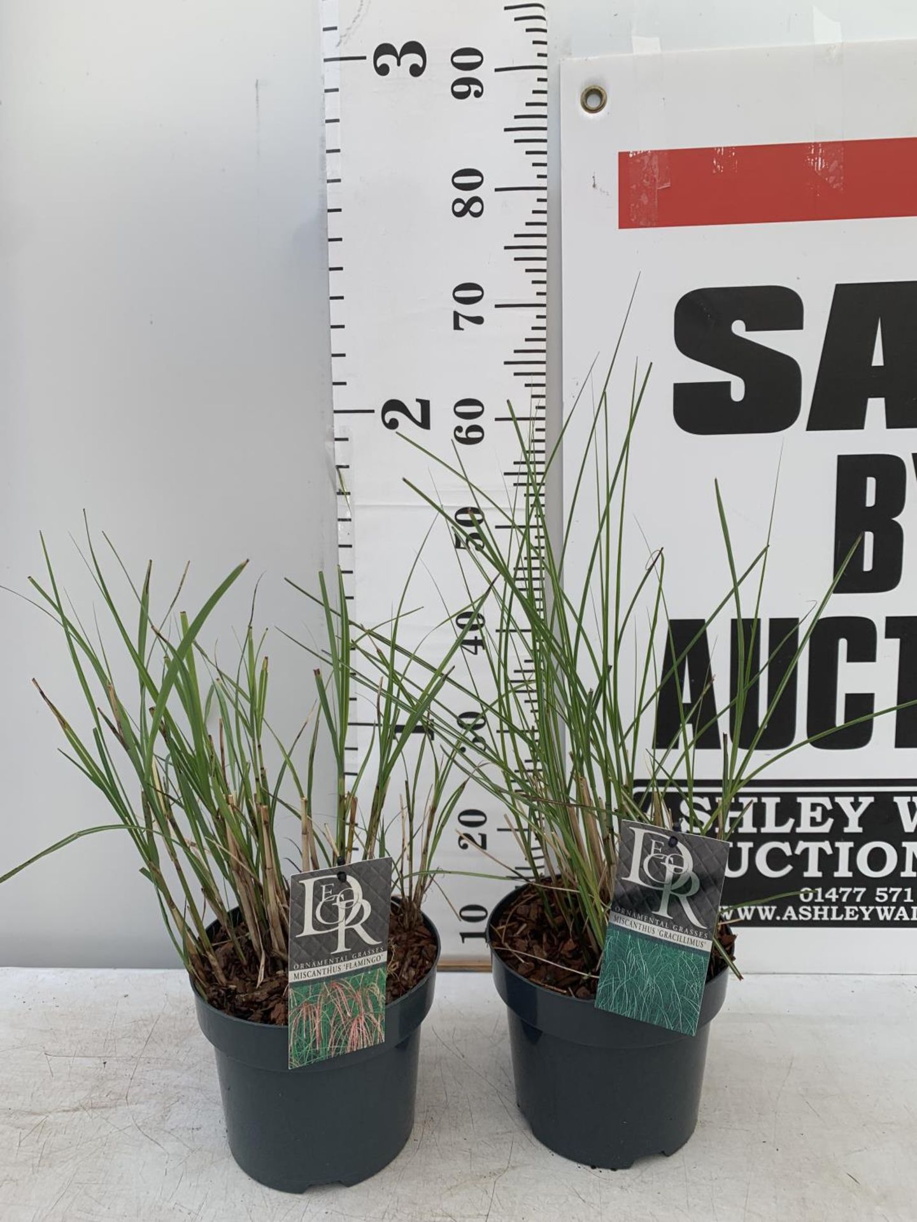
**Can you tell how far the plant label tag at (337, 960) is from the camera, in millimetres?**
around 957 millimetres

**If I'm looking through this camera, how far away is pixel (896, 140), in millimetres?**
around 1181 millimetres

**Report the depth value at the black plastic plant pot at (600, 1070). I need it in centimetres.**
around 101.2 centimetres

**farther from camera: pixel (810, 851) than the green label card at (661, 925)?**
yes

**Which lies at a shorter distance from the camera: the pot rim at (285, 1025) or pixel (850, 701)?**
the pot rim at (285, 1025)

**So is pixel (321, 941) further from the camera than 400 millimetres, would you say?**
yes

